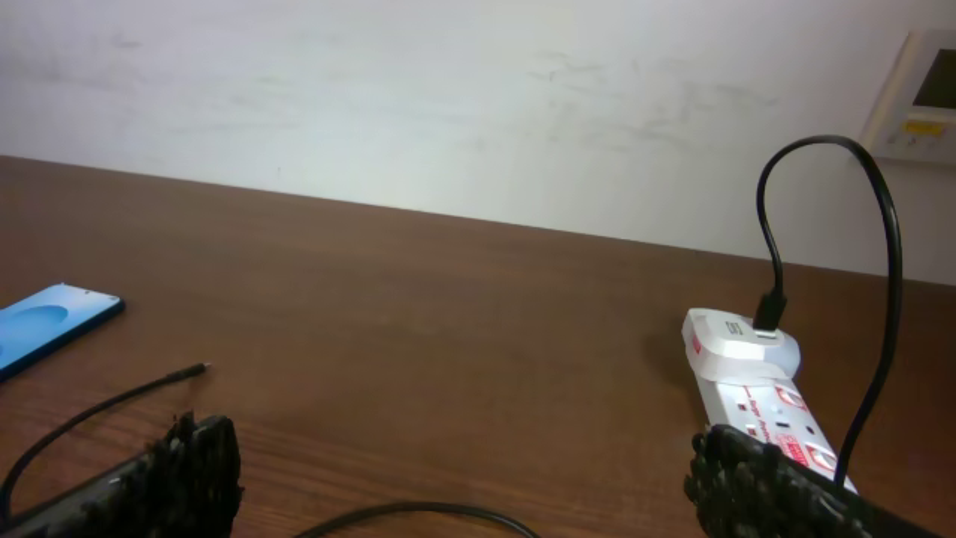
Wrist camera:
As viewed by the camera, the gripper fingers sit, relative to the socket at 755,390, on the left.
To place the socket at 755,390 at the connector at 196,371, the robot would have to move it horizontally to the left in the image.
